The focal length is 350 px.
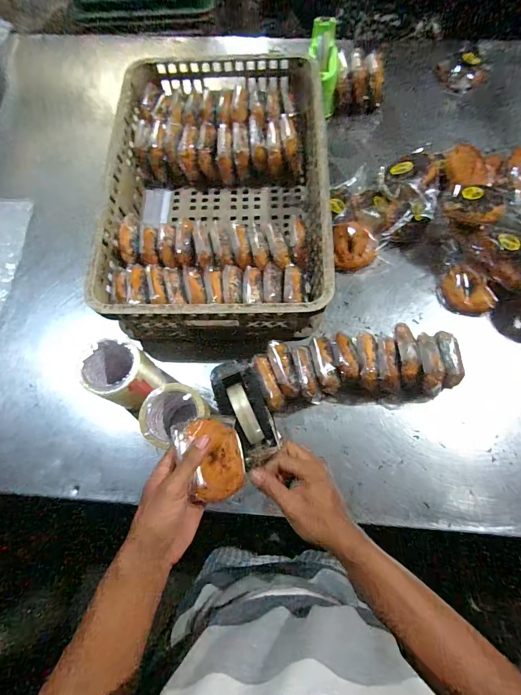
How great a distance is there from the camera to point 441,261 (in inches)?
27.80

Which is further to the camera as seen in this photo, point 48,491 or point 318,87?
point 318,87

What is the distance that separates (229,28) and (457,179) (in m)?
1.52

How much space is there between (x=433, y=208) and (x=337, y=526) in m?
0.61

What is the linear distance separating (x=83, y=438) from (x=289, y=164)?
692 mm

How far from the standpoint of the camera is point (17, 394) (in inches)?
26.80

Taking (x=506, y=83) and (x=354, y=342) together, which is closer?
(x=354, y=342)

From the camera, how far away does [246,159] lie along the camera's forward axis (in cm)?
75.1

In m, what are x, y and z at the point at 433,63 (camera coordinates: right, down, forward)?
(0.472, -0.772, 0.954)

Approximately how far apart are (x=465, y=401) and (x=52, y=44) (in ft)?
4.58

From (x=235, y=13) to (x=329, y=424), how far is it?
1.88 meters

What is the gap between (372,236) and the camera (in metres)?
0.71

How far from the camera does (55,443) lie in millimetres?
650

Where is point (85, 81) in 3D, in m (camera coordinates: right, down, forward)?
(-0.467, -0.706, 0.932)

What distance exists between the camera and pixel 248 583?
48.9cm

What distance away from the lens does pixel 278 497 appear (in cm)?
41.5

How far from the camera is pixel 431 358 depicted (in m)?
0.58

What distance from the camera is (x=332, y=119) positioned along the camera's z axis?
2.770 ft

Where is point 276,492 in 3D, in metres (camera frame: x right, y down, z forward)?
(0.019, 0.173, 0.419)

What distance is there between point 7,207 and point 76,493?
688 millimetres

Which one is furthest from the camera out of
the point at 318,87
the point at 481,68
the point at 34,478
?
the point at 481,68

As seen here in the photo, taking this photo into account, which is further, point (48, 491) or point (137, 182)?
point (137, 182)

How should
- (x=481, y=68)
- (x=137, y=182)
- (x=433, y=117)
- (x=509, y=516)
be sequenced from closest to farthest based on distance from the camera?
(x=509, y=516) < (x=137, y=182) < (x=481, y=68) < (x=433, y=117)
